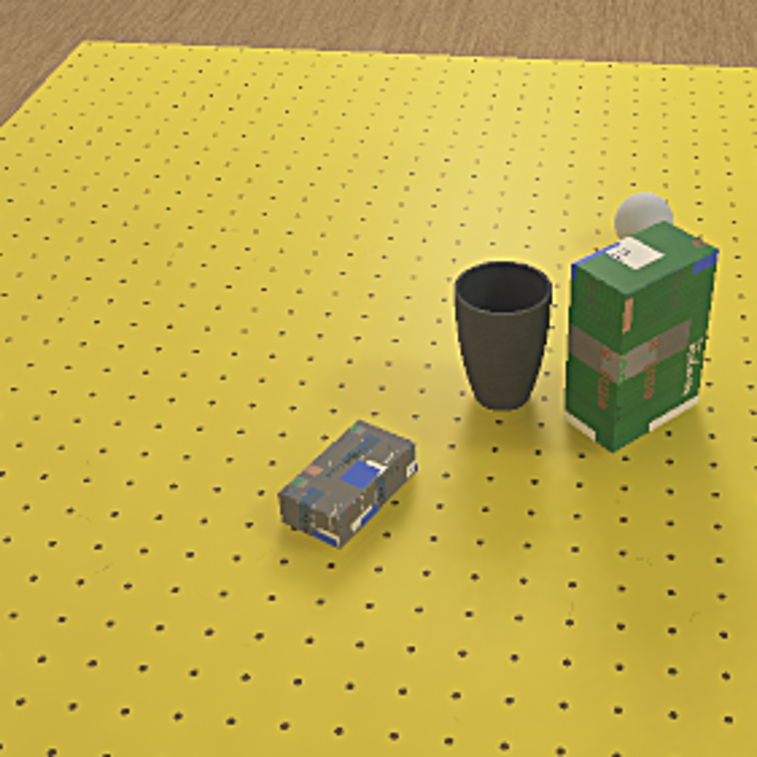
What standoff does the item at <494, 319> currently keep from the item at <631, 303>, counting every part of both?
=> 0.016 m
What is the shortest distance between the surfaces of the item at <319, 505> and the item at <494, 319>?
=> 0.064 m
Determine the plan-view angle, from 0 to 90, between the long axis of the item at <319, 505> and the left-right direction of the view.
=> 54°
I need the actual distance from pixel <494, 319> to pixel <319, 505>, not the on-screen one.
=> 0.144 m
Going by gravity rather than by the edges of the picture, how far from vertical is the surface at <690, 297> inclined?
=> 0°
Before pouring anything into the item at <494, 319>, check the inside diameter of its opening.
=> 0.052 m
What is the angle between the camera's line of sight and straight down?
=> 53°
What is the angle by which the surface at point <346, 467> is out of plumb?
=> 90°
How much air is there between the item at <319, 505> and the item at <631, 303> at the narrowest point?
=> 0.099 m
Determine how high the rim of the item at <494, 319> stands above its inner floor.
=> 0.076 m
